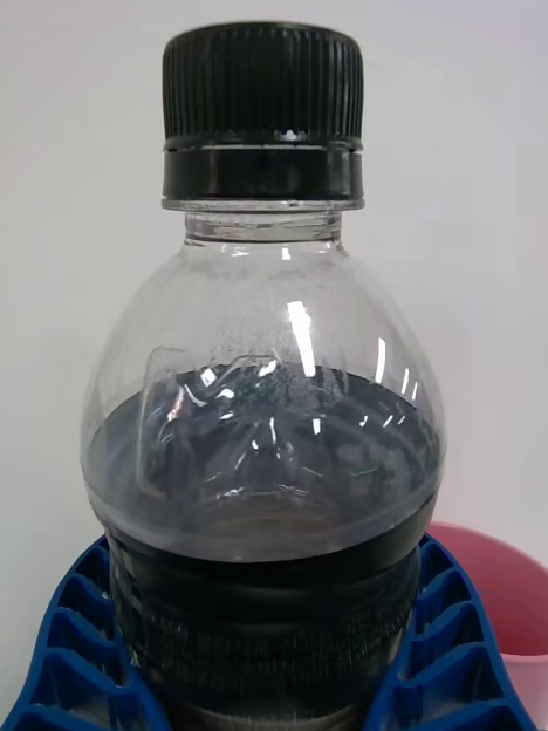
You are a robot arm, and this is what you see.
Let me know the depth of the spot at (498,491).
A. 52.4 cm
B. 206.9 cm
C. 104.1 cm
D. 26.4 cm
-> A
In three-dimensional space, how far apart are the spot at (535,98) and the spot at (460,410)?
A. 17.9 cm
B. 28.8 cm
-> B
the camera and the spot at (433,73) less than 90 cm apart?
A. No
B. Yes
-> B
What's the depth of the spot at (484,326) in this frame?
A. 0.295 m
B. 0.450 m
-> B
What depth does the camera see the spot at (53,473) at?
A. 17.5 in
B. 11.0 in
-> B
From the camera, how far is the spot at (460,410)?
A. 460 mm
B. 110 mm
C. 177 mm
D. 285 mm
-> A
